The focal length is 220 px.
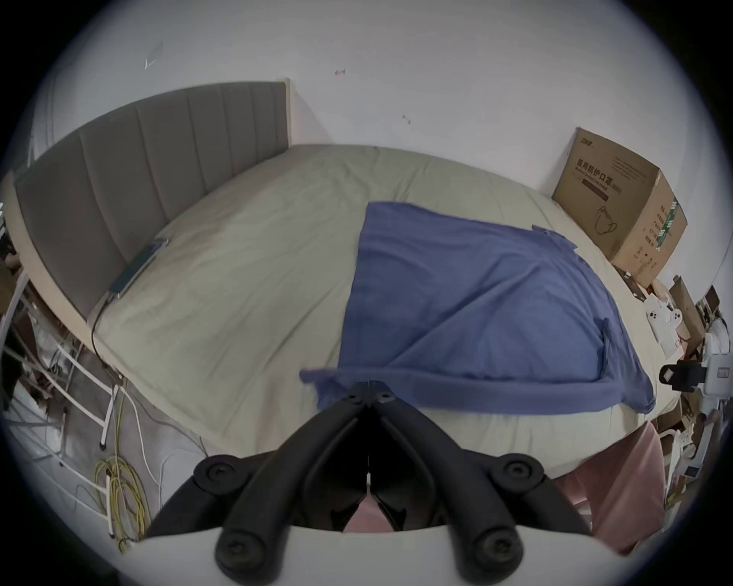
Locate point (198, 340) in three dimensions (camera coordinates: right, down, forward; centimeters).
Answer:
(-19.4, 5.3, 19.8)

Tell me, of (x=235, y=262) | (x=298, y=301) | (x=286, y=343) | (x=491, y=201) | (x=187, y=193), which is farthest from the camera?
(x=491, y=201)

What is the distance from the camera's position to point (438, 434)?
0.203ft

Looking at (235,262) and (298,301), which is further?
(235,262)

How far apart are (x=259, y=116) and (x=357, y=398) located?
972mm

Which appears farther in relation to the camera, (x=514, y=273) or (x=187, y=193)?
(x=187, y=193)

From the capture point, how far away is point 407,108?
29.66 inches

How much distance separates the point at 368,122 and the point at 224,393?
1140mm

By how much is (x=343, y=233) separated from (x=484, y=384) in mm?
299

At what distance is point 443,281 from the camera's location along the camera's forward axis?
296 mm

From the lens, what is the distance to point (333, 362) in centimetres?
20.3

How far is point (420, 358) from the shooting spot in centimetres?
20.8

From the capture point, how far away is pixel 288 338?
0.705 feet

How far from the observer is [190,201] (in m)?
0.430

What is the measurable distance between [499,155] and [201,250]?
126.4cm

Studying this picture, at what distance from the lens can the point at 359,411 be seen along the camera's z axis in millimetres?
82

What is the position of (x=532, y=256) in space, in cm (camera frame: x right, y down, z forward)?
(35.3, -7.9, 37.1)

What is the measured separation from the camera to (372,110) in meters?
0.782

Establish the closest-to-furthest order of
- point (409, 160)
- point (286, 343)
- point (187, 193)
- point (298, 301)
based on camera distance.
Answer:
point (286, 343) < point (298, 301) < point (187, 193) < point (409, 160)

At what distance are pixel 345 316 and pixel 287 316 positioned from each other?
6.7 centimetres

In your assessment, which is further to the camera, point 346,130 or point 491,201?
point 346,130

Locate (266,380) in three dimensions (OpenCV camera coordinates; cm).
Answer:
(-9.5, 8.2, 18.2)

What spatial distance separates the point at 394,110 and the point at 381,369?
1093 millimetres
